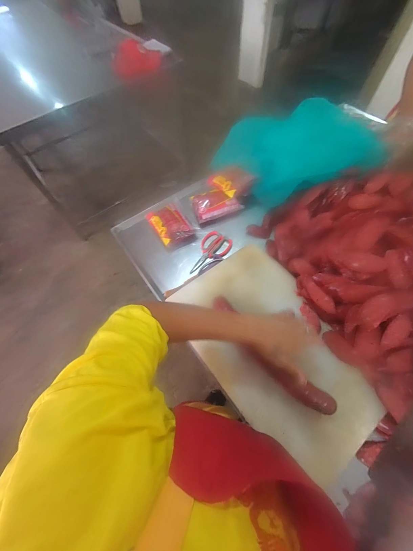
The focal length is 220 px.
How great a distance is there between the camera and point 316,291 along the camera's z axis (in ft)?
1.56

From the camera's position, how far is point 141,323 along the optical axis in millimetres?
299

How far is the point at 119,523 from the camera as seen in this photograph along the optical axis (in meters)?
0.13

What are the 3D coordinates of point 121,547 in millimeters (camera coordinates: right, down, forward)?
(-47, 151, 121)

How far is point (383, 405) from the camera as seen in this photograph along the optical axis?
402 mm

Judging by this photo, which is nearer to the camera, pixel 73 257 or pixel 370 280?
pixel 370 280

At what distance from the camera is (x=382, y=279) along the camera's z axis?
1.355 ft

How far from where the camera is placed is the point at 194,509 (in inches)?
6.15

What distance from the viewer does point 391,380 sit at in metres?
0.40

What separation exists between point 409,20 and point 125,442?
240.2 cm

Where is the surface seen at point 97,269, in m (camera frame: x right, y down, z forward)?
(-0.815, -0.042, 1.630)

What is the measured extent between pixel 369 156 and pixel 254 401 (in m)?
0.64

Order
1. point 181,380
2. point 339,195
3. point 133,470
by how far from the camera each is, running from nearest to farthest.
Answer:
point 133,470 → point 339,195 → point 181,380

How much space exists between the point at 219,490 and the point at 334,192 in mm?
615

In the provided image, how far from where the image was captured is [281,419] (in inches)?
15.95

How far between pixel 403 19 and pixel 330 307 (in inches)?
81.79

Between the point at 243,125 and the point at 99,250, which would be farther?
the point at 99,250

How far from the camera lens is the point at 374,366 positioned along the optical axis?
16.58 inches

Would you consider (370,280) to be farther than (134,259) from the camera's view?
No

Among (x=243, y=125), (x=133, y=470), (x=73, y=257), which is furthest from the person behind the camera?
(x=73, y=257)

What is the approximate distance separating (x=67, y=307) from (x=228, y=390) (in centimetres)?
148.8

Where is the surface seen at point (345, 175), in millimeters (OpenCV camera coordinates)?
(352, -252, 549)

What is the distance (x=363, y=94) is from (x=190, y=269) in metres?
2.10
